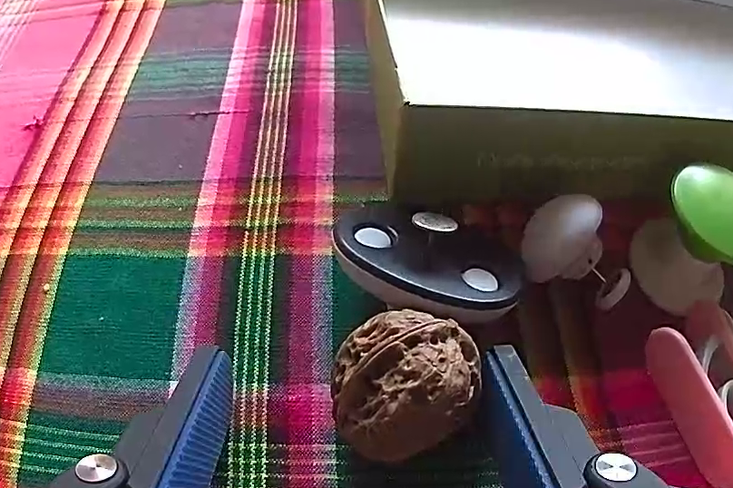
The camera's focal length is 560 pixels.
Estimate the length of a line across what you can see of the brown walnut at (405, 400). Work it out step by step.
Physical span: about 3.0 cm
Edge pixels: (405, 308), (405, 460)
Apparent span = 460 - 308 = 152 px
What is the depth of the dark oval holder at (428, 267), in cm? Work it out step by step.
Physical span: about 4.4 cm
Edge pixels: (334, 242), (523, 286)
Apparent span = sqrt((523 - 334)^2 + (286 - 242)^2) = 194 px
Distance from the camera = focal length * physical span / apparent span = 560 * 4.4 / 194 = 12.7 cm
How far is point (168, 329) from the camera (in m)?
0.13
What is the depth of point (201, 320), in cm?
13.4
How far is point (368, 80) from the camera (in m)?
0.19
